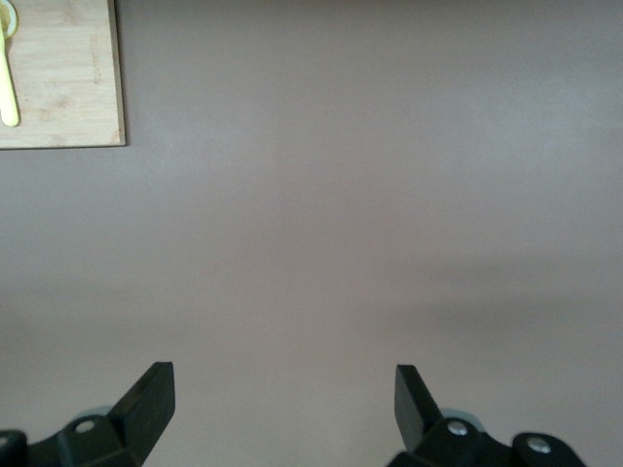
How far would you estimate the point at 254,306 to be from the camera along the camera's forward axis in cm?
60.6

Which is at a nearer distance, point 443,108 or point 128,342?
point 443,108

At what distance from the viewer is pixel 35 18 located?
53.7 centimetres

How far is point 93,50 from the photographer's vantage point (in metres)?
0.542

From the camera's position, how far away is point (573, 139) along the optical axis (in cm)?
55.9

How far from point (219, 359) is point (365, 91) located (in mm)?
482

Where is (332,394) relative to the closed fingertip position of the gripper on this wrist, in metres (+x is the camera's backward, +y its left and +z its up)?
(-0.459, -0.041, -0.205)

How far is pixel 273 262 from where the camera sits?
595 millimetres

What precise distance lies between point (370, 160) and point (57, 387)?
0.642 m

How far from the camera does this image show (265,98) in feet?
1.841

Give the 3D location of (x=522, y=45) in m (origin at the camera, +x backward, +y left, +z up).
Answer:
(-0.543, -0.303, 0.276)

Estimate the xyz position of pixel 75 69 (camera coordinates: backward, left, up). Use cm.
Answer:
(-54.7, 35.0, 24.3)

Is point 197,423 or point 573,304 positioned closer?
point 573,304

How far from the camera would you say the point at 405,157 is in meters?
0.568

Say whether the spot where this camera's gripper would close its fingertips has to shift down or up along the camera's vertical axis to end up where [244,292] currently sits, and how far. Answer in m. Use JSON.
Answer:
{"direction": "down", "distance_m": 0.032}

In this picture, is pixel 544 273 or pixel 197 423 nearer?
pixel 544 273

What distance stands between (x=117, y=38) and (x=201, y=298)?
16.24 inches

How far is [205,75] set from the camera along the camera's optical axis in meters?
0.558

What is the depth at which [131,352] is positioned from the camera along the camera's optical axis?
0.621 metres

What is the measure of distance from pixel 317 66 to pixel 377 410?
1.819 ft

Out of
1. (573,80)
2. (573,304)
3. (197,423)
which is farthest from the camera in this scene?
(197,423)

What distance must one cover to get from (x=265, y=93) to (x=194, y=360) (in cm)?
44.1

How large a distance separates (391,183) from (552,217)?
0.833 feet

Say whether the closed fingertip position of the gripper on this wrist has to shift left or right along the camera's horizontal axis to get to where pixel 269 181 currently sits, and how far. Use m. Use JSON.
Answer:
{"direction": "left", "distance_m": 0.058}

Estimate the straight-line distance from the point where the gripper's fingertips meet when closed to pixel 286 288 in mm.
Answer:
439

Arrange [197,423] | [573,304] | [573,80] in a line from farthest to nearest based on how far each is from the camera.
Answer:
[197,423], [573,304], [573,80]

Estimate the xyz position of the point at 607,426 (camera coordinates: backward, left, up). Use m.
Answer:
(-0.620, -0.487, -0.318)
